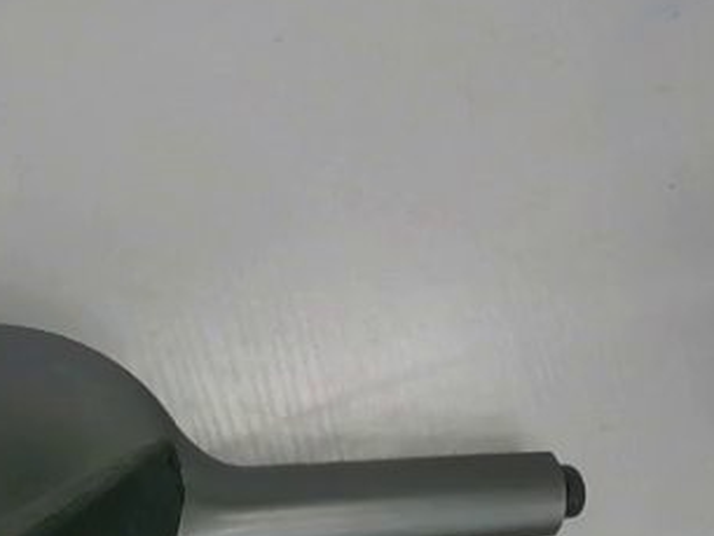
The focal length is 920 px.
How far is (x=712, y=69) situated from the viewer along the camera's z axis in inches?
15.87

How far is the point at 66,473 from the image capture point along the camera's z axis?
0.849 feet

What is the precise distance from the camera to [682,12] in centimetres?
40.2

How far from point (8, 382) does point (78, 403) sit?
1.9 centimetres

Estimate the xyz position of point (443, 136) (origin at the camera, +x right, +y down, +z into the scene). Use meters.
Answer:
(0.033, -0.049, 0.350)

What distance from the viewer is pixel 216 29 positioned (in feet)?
1.074

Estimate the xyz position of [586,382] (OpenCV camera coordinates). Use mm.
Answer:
(91, 45, 354)

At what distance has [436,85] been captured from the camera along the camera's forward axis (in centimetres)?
35.3

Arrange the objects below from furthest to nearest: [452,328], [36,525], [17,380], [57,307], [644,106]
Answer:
[644,106], [452,328], [57,307], [17,380], [36,525]

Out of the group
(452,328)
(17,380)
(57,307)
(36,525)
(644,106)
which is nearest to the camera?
(36,525)

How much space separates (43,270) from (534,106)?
0.633ft

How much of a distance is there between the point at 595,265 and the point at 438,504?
0.414 feet

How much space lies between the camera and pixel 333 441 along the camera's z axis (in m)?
0.316

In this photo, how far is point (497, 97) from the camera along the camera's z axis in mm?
362

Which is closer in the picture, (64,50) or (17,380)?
(17,380)

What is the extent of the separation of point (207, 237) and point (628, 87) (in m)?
0.190

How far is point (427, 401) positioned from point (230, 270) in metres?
0.083

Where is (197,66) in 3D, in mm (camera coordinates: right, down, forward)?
(-52, -67, 323)

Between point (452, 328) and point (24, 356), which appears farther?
point (452, 328)

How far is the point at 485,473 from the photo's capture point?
30.7 centimetres

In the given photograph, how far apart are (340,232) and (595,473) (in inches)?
5.38

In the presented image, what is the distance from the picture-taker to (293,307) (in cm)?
31.9

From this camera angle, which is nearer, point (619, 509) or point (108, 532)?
point (108, 532)
